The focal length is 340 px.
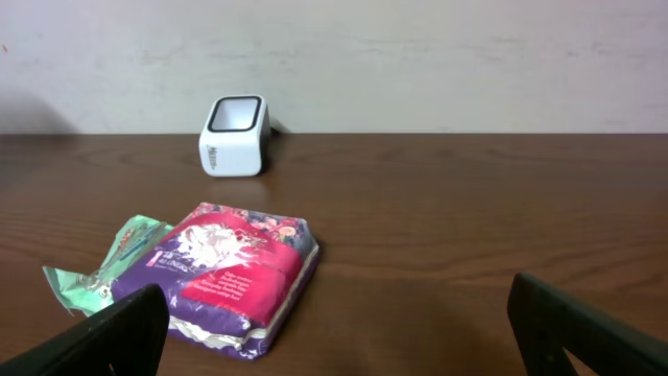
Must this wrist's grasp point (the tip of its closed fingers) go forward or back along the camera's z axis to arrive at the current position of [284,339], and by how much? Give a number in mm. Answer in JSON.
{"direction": "forward", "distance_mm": 172}

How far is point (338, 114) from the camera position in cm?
58.7

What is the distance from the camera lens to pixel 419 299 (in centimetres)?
29.4

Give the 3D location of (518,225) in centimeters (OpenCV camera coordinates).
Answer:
(20.7, 4.3, 37.2)

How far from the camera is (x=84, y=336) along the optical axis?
0.07 metres

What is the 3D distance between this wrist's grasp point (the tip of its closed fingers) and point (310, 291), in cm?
22.2

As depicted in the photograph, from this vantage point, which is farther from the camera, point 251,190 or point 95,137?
point 95,137

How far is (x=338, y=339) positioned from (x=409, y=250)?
0.12 m

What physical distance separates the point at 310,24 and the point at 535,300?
52.0 centimetres

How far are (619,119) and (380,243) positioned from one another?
1.571 ft

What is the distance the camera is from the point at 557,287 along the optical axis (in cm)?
29.6

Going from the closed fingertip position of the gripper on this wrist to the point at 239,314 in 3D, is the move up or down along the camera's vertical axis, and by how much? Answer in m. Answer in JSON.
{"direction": "down", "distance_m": 0.052}

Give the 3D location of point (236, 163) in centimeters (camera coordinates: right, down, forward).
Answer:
(-13.2, -3.2, 47.2)

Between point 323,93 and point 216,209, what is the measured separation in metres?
0.31

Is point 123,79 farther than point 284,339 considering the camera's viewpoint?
Yes

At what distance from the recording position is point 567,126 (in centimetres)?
55.3

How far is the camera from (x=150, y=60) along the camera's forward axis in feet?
1.89

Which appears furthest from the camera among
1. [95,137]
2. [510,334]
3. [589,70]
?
[95,137]

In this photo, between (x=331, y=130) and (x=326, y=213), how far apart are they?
0.24 metres

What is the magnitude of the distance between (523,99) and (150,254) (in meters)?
0.56

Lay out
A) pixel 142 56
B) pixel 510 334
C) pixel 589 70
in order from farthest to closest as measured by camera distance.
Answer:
pixel 142 56
pixel 589 70
pixel 510 334

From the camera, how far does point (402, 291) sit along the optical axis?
0.988 ft

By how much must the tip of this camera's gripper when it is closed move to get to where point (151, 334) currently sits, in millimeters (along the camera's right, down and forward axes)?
(-45, 2, -10)

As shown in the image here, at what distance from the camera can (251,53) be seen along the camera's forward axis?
0.55 meters

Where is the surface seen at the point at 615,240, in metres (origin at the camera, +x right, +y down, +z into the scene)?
(0.291, 0.055, 0.343)

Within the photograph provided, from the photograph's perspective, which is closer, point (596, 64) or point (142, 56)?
point (596, 64)

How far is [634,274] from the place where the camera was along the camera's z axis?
1.004 feet
